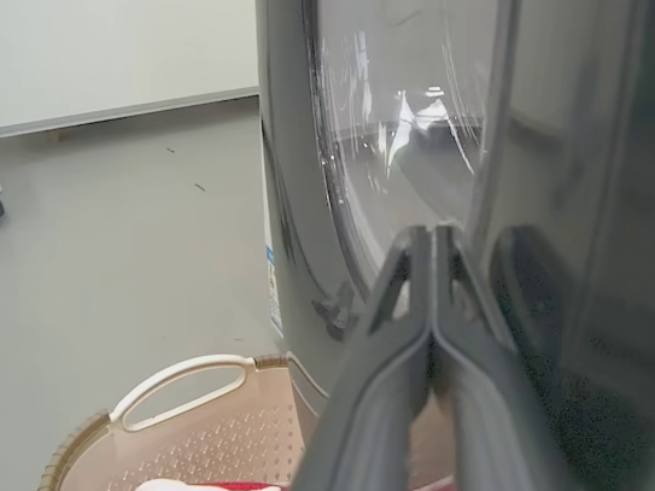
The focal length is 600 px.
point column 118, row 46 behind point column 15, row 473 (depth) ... 47.3 cm.
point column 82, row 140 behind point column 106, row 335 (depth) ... 51.2 cm.
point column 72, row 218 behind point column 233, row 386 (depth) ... 48.5 cm.
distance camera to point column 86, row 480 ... 39.9 cm.
